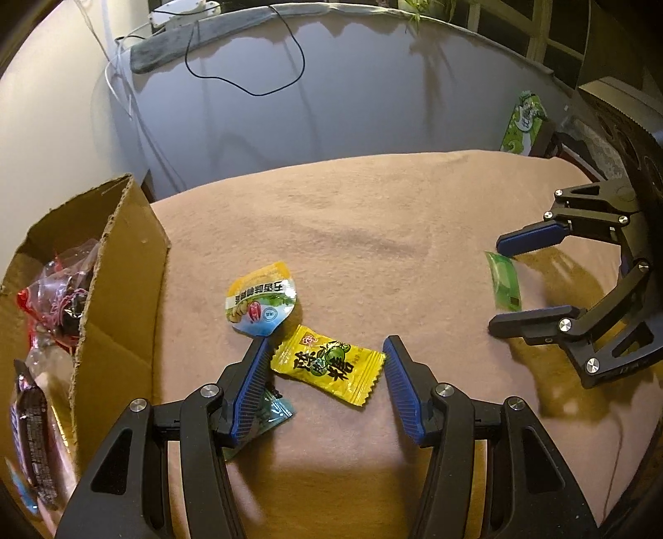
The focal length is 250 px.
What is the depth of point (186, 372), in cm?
11.5
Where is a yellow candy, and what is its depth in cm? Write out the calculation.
Location: (327, 368)
Opposite edges: (281, 342), (375, 382)
Size in pixels = √((375 - 281)² + (382 - 342)²) = 102 px
Real size ≈ 4.8 cm
Distance = focal length × real size / size in pixels = 250 × 4.8 / 102 = 11.8 cm
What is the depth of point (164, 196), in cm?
56.5
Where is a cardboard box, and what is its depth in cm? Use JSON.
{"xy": [124, 265], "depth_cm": 9.9}
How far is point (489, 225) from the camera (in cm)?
17.5
